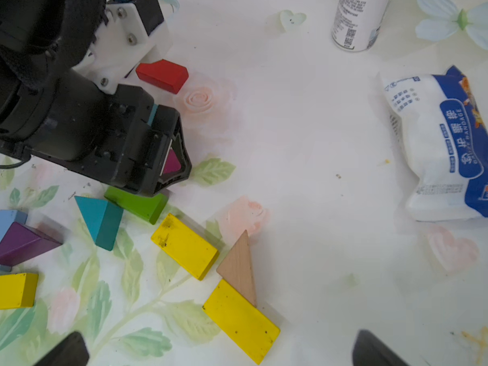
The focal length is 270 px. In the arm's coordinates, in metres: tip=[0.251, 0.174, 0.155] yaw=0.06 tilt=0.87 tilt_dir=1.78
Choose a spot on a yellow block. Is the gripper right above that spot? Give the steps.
Yellow block: at (240, 321)
Going straight down, the gripper lands at: (248, 324)
Offset right in the picture ≈ -0.007 m
Offset up in the picture ≈ 0.002 m
Picture right, in the arm's axes = (cos(yaw), sin(yaw)) = (cos(0.06), sin(0.06)) = (0.998, 0.060)
Picture up, in the arm's axes = (-sin(yaw), cos(yaw)) = (-0.060, 0.998)
Move = offset right × picture right + offset up × picture up = -0.007 × (0.998, 0.060) + 0.002 × (-0.060, 0.998) = (-0.007, 0.002) m
New position = tip + move = (0.251, 0.174) + (-0.007, 0.002) = (0.244, 0.176) m
Length of the move = √((-0.007)² + 0.002²) = 0.007 m
Lined up (within 0.02 m)? 0.007 < 0.02, so yes
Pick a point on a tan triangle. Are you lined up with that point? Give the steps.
Tan triangle: at (238, 266)
Going straight down, the gripper lands at: (248, 324)
Offset right in the picture ≈ -0.006 m
Offset up in the picture ≈ 0.039 m
Picture right, in the arm's axes = (cos(yaw), sin(yaw)) = (cos(0.06), sin(0.06)) = (0.998, 0.060)
Picture up, in the arm's axes = (-sin(yaw), cos(yaw)) = (-0.060, 0.998)
Move = offset right × picture right + offset up × picture up = -0.006 × (0.998, 0.060) + 0.039 × (-0.060, 0.998) = (-0.008, 0.039) m
New position = tip + move = (0.251, 0.174) + (-0.008, 0.039) = (0.243, 0.213) m
Length of the move = √((-0.008)² + 0.039²) = 0.040 m
Lined up (within 0.02 m)? 0.040 ≥ 0.02, so no
